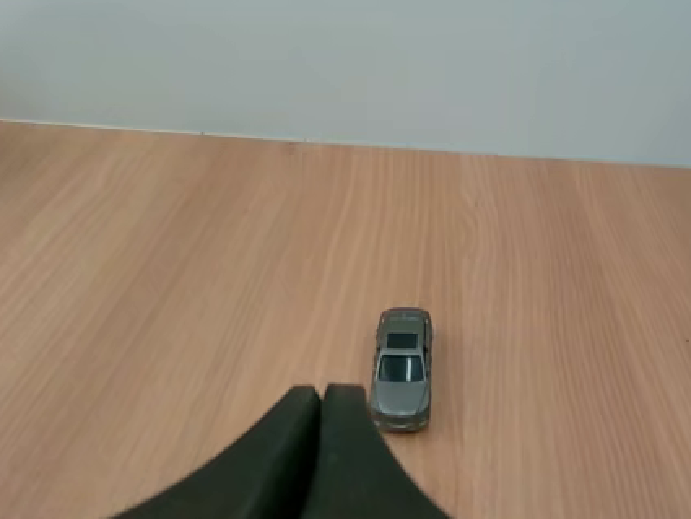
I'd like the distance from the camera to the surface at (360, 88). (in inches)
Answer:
About 18.1 in.
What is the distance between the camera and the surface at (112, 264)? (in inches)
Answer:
About 14.6 in.
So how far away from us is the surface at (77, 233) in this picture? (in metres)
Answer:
About 0.396 m.
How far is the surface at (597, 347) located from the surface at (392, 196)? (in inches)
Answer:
About 6.9 in.
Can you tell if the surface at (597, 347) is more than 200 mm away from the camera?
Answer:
Yes.
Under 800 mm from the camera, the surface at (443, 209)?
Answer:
Yes.
